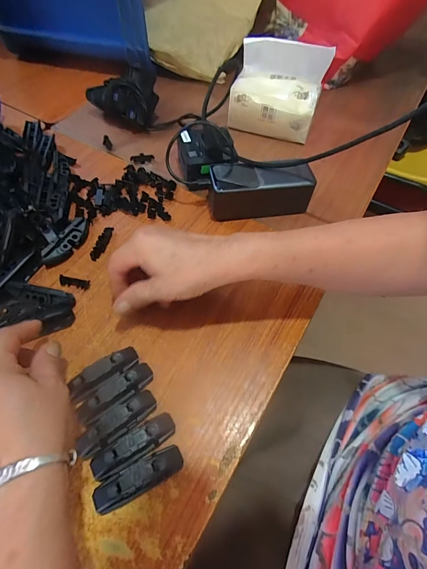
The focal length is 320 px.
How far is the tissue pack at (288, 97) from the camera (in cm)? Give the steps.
Edges: (288, 40), (266, 137)
True span ~ 15.7 cm
Span in the image = sqrt((288 - 266)**2 + (137 - 40)**2) = 99 px
Distance from the camera = focal length * true span / span in the image = 320 * 15.7 / 99 = 50.7 cm
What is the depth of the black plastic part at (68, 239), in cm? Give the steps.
Edges: (43, 264), (87, 220)
True span ~ 7.5 cm
Span in the image = sqrt((87 - 43)**2 + (264 - 220)**2) = 62 px
Distance from the camera = focal length * true span / span in the image = 320 * 7.5 / 62 = 38.7 cm
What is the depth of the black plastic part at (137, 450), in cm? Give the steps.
Edges: (92, 473), (173, 420)
True span ~ 8.2 cm
Span in the image = sqrt((173 - 92)**2 + (473 - 420)**2) = 97 px
Distance from the camera = focal length * true span / span in the image = 320 * 8.2 / 97 = 27.1 cm
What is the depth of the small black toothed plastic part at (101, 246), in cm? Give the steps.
Edges: (110, 227), (93, 261)
True span ~ 4.7 cm
Span in the image = sqrt((110 - 93)**2 + (261 - 227)**2) = 38 px
Distance from the camera = focal length * true span / span in the image = 320 * 4.7 / 38 = 39.6 cm
